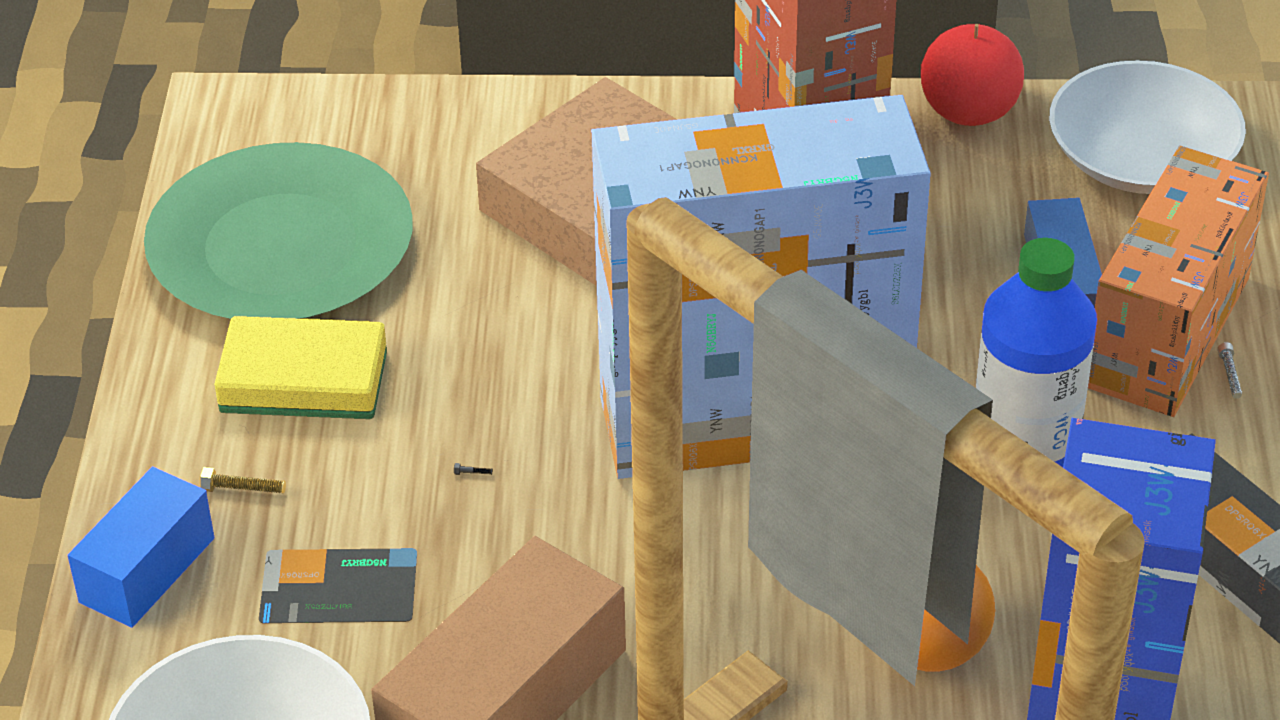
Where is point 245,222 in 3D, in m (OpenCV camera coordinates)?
(-0.253, -0.088, 1.788)

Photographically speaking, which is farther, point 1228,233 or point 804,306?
point 1228,233

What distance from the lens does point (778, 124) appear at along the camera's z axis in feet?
5.013

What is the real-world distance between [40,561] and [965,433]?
5.871 ft

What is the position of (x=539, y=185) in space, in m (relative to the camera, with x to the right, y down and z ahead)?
(-0.063, -0.110, 1.753)

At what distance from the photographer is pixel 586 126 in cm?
179.3

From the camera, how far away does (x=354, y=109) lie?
1.874m

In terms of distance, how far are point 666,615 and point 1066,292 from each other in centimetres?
32.1

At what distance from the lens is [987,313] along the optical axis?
157.0 centimetres

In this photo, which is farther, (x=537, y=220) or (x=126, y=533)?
(x=537, y=220)

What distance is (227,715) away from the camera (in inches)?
58.71

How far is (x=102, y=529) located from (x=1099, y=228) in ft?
2.161

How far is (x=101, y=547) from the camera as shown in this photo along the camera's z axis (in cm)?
154.2

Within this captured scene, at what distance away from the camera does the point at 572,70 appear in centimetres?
311.8

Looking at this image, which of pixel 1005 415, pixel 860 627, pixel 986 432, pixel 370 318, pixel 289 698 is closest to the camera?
pixel 986 432

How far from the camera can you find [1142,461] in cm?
134.5

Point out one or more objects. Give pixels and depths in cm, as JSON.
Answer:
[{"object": "bowl", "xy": [1142, 121], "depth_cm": 184.7}, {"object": "box", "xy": [1175, 279], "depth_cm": 161.5}]

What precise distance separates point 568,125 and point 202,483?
351 mm
